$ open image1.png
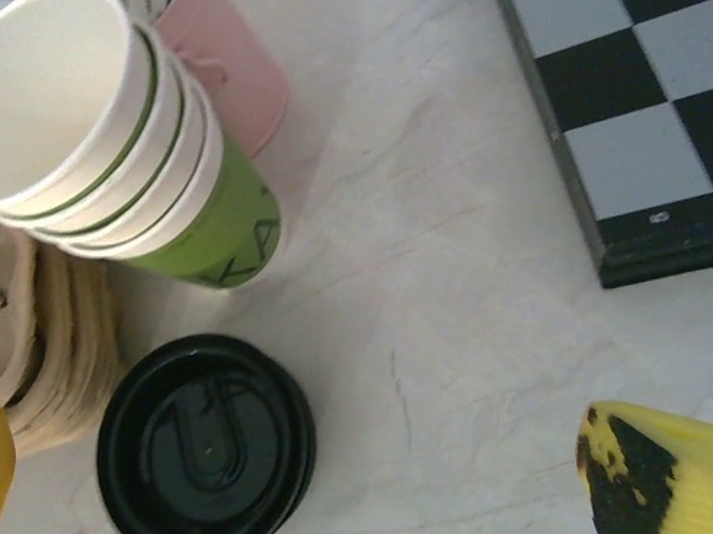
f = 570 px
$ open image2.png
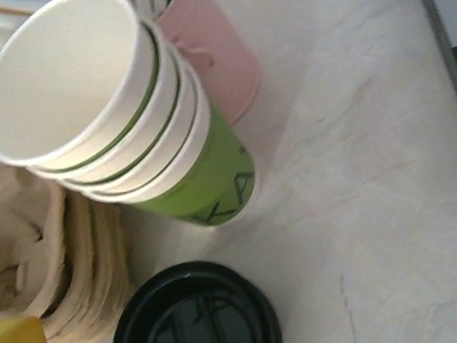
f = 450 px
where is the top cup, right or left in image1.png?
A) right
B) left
B

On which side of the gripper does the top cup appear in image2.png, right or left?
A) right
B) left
B

